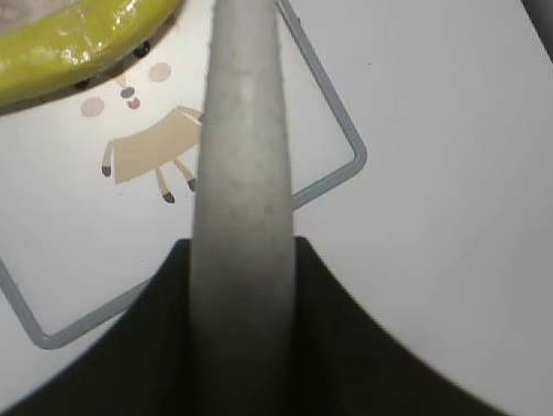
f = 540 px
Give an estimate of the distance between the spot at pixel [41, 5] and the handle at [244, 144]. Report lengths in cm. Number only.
26.8

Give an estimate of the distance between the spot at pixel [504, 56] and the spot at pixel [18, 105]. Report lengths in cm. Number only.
29.2

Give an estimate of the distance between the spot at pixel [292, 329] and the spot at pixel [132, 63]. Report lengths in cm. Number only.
25.1

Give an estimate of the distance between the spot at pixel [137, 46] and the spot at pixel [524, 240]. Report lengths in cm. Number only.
26.2

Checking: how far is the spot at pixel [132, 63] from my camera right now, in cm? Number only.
30.6

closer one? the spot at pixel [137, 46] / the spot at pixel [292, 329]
spot at pixel [292, 329]

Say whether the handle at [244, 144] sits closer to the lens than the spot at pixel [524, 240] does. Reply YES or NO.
YES

